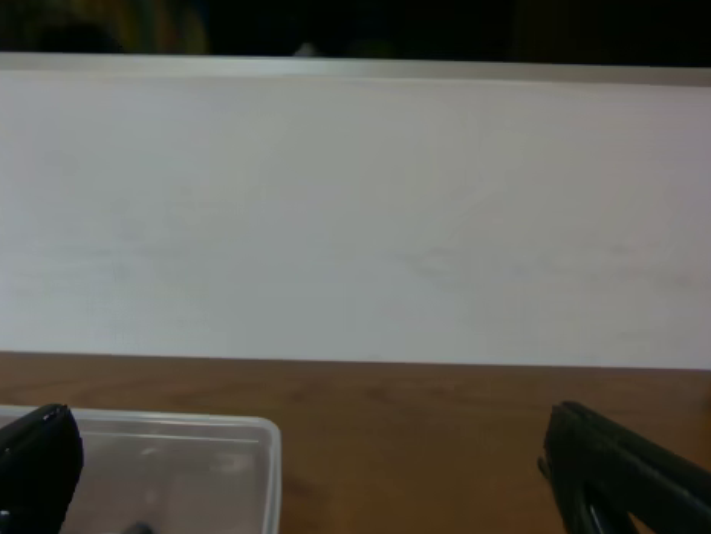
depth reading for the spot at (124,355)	621 mm
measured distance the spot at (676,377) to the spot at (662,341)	46 mm
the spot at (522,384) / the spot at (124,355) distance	504 mm
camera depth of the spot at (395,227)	609 mm
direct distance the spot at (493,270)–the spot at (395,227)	137 mm
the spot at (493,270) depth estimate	640 mm
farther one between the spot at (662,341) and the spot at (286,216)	the spot at (662,341)
